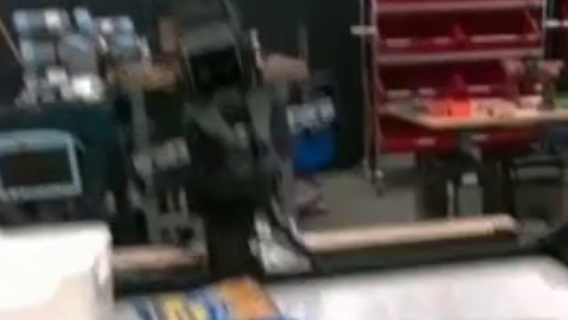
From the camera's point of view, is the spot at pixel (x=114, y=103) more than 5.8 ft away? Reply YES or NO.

YES

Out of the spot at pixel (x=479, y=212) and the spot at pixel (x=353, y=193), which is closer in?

spot at pixel (x=479, y=212)

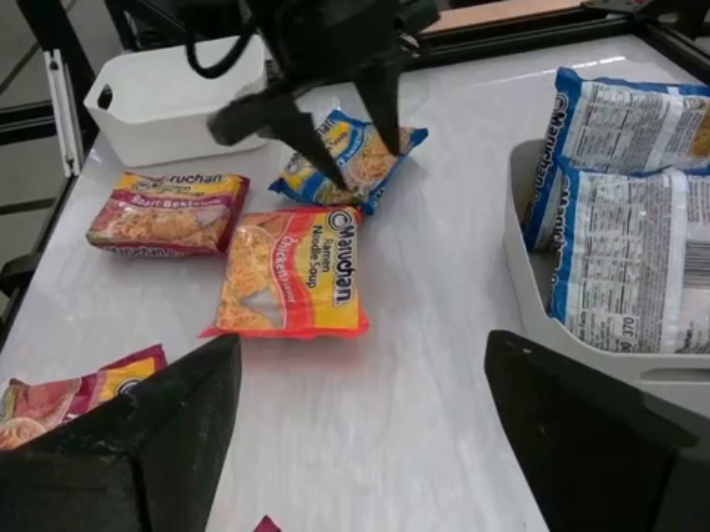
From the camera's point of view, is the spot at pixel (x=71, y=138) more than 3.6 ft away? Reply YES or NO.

NO

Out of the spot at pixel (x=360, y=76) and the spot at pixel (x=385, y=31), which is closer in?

spot at pixel (x=385, y=31)

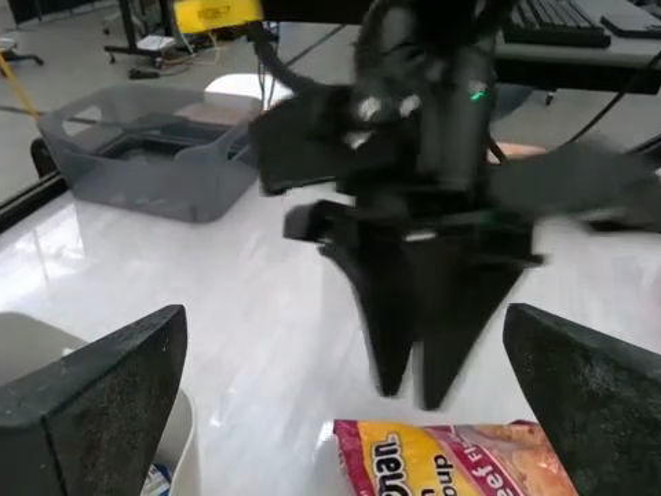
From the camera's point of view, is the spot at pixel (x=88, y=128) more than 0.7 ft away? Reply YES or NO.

YES

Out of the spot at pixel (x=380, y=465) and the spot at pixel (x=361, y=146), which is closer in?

spot at pixel (x=361, y=146)

